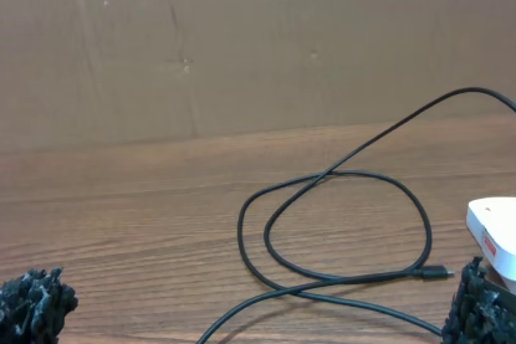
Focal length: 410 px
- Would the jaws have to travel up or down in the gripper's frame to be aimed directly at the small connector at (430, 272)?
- The gripper should go down.
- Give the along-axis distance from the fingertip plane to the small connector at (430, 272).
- Still 7.3 in.
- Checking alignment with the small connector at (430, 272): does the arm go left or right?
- It's right for the small connector at (430, 272).
